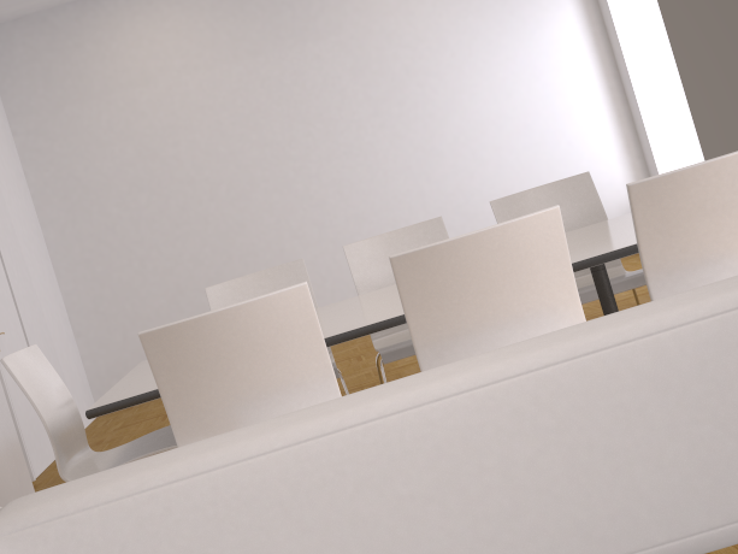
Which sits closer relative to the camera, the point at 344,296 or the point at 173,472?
the point at 173,472

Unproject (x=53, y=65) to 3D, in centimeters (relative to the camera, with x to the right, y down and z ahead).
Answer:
(-273, -183, 901)

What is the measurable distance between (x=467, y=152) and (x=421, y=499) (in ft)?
27.1

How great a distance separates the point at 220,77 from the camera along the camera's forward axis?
9.13m

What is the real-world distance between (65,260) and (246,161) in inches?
70.5

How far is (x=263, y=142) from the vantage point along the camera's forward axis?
9178 mm

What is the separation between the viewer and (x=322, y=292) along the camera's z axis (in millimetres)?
9279

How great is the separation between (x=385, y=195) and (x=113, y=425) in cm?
302

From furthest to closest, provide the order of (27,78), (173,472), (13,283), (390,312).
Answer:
(27,78) > (13,283) > (390,312) > (173,472)

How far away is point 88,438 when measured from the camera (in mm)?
7939

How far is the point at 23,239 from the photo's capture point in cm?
837

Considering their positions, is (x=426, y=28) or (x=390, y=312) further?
(x=426, y=28)

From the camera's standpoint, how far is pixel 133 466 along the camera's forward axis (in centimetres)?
128

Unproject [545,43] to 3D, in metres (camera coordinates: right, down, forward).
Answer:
(1.52, -2.01, 9.32)

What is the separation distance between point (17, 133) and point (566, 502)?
860 cm

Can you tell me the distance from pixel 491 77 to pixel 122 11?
10.7 feet

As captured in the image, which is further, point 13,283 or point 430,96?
point 430,96

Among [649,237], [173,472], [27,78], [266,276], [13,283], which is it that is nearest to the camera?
[173,472]

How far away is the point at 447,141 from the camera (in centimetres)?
930

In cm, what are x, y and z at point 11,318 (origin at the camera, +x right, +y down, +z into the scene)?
(-250, 29, 731)

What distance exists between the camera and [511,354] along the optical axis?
1275 mm

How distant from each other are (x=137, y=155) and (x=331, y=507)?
825 centimetres

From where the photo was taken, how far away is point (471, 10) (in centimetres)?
926
